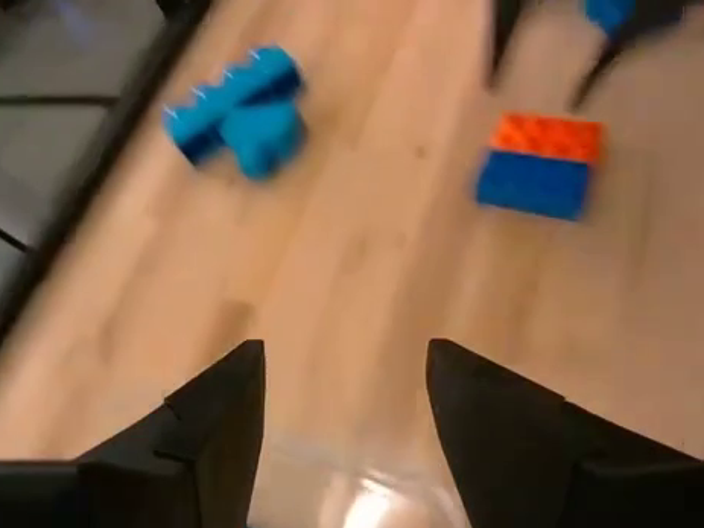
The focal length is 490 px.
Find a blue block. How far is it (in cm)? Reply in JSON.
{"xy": [535, 184], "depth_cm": 30.3}
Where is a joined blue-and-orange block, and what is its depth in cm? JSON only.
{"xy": [546, 149], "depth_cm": 31.1}
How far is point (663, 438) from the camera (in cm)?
23.9
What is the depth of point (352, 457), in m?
0.286
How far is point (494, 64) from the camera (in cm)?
28.7
